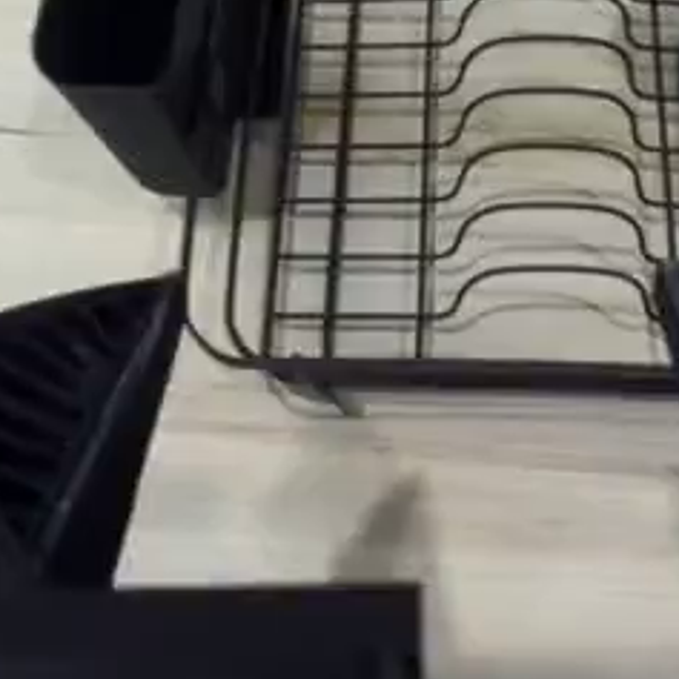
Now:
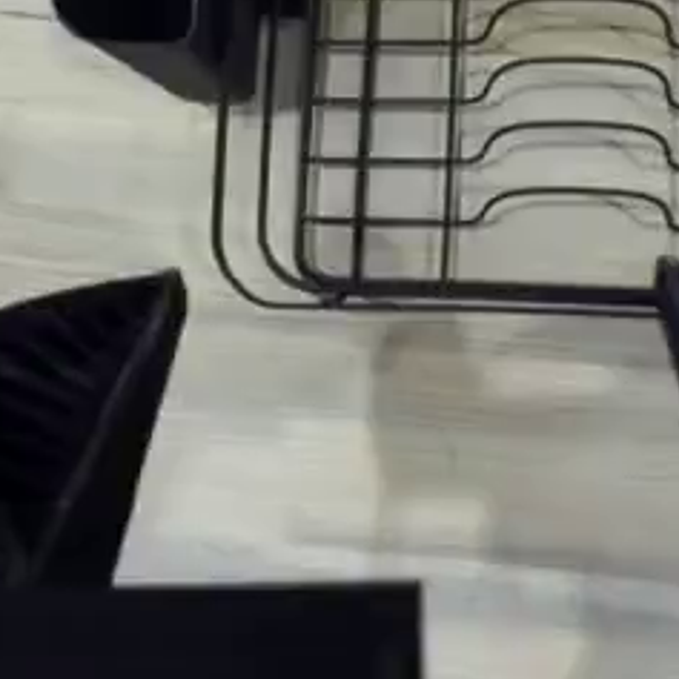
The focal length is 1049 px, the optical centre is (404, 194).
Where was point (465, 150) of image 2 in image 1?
[438, 246]
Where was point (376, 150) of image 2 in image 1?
[348, 248]
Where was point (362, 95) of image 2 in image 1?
[334, 195]
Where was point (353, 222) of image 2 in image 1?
[324, 317]
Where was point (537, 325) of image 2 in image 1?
[516, 427]
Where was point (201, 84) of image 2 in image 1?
[173, 164]
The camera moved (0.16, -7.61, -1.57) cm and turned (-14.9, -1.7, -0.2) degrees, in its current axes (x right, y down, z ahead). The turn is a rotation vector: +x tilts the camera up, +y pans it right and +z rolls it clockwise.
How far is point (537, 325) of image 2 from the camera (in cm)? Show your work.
Match in image 1: (516, 427)
Lens distortion: small
Corrected for the turn = (516, 427) rotated by (14.9, 1.7, 0.2) degrees = (544, 151)
Parallax in y = 151 − 325 = -174 px
Pixels from centre = 151 − 194 = -43 px
Depth = (focal length × move down − pixels from centre × move ahead) ÷ parallax = (1049 × (-7.61) − (-43) × (-1.57)) ÷ (-174) = (-7982.89 − 67.51) ÷ (-174) = -8050.4 ÷ (-174) = 46.3 cm
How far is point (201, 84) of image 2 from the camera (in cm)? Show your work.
Match in image 1: (173, 164)
Lens distortion: small
Corrected for the turn = (173, 164) rotated by (14.9, 1.7, 0.2) degrees = (197, -117)
Parallax in y = -117 − 84 = -201 px
Pixels from centre = -117 − 194 = -311 px
Depth = (focal length × move down − pixels from centre × move ahead) ÷ parallax = (1049 × (-7.61) − (-311) × (-1.57)) ÷ (-201) = (-7982.89 − 488.27) ÷ (-201) = -8471.16 ÷ (-201) = 42.1 cm
